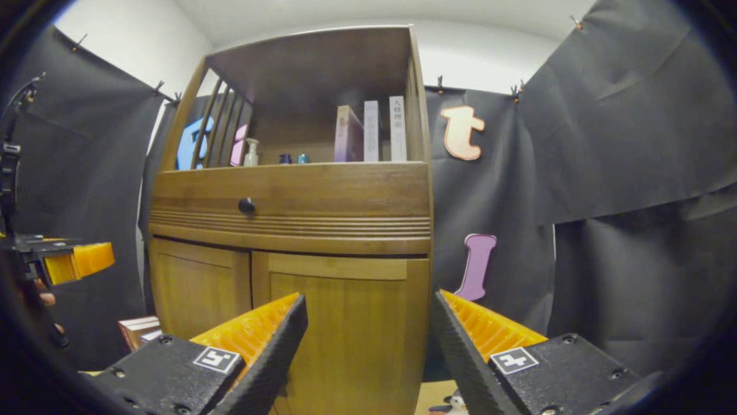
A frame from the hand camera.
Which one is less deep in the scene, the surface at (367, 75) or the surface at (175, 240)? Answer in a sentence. The nearer one is the surface at (175, 240).
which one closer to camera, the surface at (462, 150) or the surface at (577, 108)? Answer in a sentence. It looks like the surface at (577, 108) is nearer.
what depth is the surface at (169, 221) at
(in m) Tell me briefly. Somewhere near 0.381m.
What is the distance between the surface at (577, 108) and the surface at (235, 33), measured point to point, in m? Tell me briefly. 2.481m or so.
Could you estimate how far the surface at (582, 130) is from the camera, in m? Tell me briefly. Estimated at 0.610m.
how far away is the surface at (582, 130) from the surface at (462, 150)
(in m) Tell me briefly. Estimated: 0.515m.
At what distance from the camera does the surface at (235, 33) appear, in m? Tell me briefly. Looks like 1.472m.
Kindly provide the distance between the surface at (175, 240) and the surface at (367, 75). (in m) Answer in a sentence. That's roughly 0.695m.
